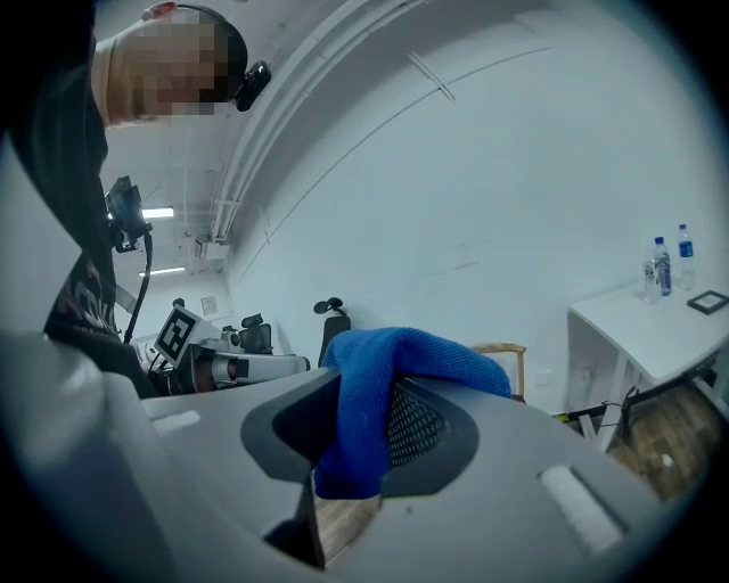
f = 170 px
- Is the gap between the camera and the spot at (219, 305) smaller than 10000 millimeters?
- yes
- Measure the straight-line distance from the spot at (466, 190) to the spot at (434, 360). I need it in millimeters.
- 974 millimeters
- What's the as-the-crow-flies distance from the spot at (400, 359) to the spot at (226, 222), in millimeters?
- 3314 millimeters
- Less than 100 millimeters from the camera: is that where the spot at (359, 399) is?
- yes
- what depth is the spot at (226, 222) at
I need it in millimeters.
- 2243 millimeters
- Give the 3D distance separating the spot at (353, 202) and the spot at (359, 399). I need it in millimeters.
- 1309 millimeters
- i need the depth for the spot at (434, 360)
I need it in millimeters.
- 82 millimeters
